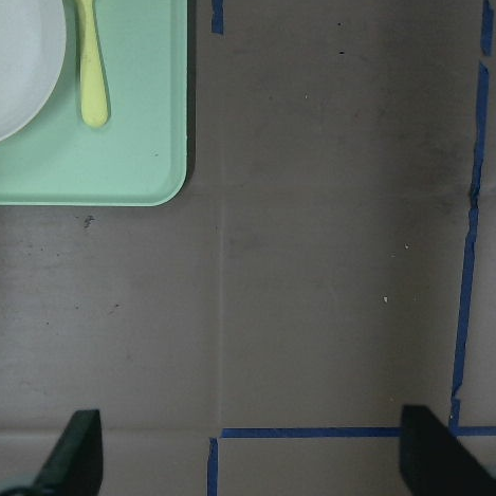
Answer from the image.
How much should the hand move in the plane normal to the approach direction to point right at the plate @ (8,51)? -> It's 18.7 centimeters left and 19.7 centimeters up in the gripper's frame.
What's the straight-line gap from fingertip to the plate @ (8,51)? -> Close to 38.9 centimeters.
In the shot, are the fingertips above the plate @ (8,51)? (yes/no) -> No.
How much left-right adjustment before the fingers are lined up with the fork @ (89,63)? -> I'd say 11.8 centimeters left.
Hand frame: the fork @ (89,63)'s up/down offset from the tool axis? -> Approximately 18.6 centimeters up.
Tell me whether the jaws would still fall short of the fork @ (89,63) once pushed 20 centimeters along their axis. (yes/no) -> yes
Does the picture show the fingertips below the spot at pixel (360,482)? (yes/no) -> No.
